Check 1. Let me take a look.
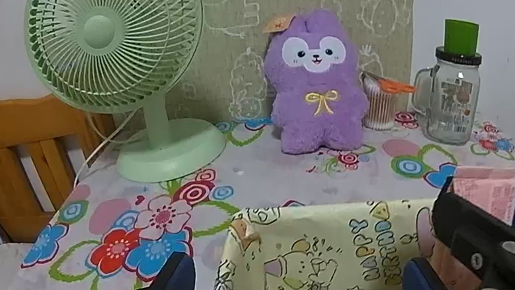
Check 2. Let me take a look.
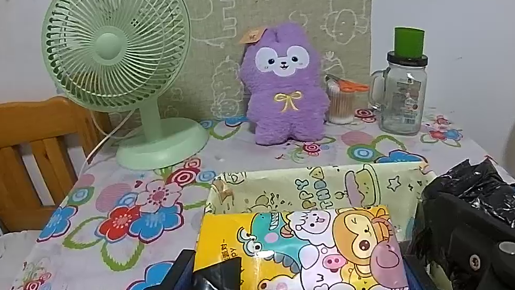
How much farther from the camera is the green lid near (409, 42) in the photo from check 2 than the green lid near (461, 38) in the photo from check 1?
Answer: 3.8 in.
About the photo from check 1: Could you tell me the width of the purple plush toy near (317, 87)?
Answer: 4.8 in.
